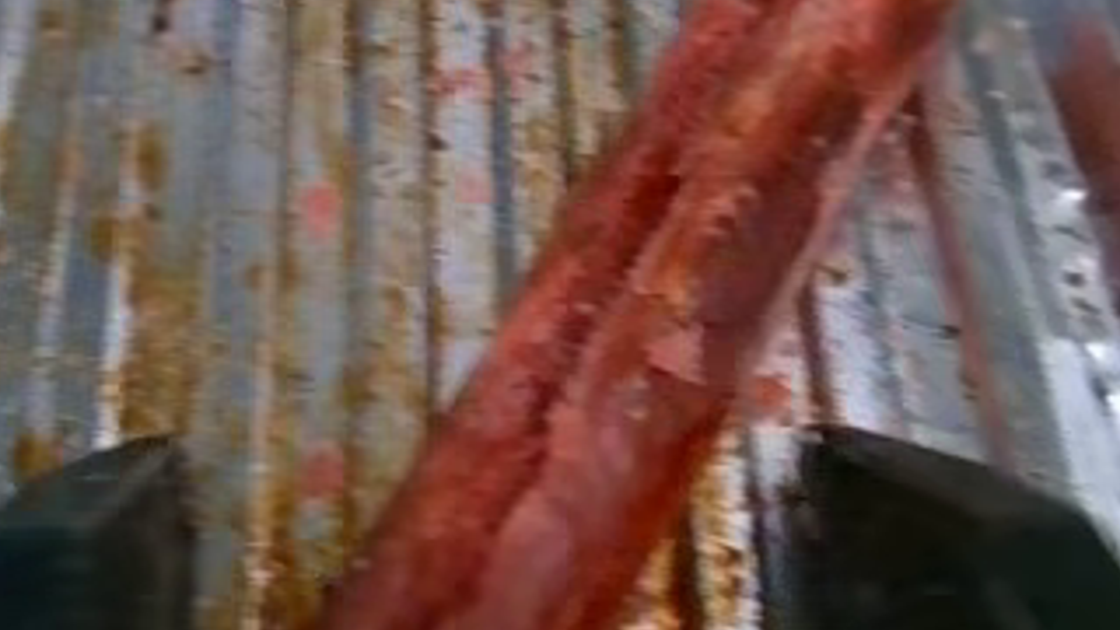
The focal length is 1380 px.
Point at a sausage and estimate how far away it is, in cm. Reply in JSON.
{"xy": [631, 341], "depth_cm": 9.6}
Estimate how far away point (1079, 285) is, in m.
0.111
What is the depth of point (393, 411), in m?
0.106
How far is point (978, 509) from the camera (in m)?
0.087
